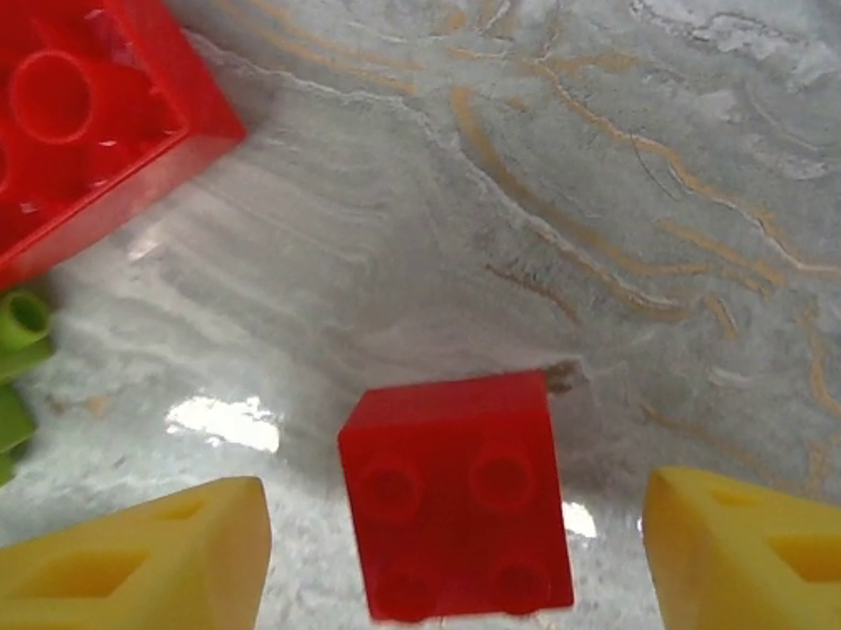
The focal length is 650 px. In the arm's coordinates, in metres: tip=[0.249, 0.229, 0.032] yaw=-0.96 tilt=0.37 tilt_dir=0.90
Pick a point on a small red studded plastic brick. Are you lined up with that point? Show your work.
Small red studded plastic brick: at (455, 498)
Spot straight below the gripper: (455, 502)
Offset right in the image ~ 0.001 m
Offset up in the image ~ 0.003 m
Image right, in the arm's axes = (cos(yaw), sin(yaw)) = (cos(-0.96), sin(-0.96)) = (0.574, -0.819)
Image up, in the arm's axes = (-sin(yaw), cos(yaw)) = (0.819, 0.574)
Move = offset right * image right + offset up * image up = 0.001 * (0.574, -0.819) + 0.003 * (0.819, 0.574) = (0.003, 0.001) m
New position = tip + move = (0.249, 0.229) + (0.003, 0.001) = (0.252, 0.230) m
Distance to move = sqrt(0.003**2 + 0.001**2) = 0.003 m
Lined up (within 0.02 m)? 0.003 < 0.02, so yes
